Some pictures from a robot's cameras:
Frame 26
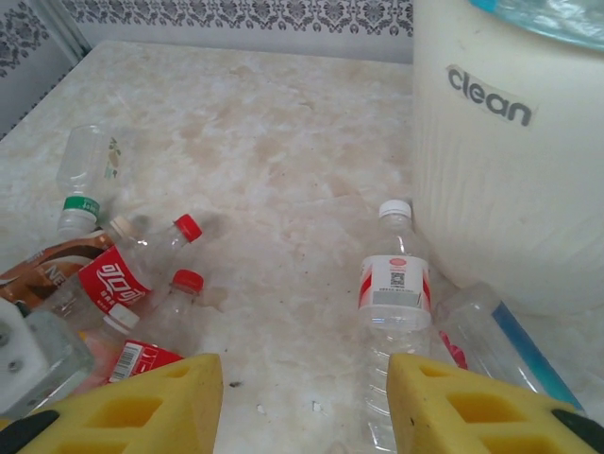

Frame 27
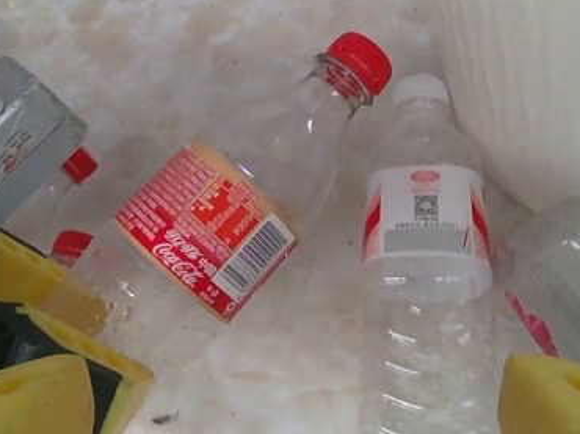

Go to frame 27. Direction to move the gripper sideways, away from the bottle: left.
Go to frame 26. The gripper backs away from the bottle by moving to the left.
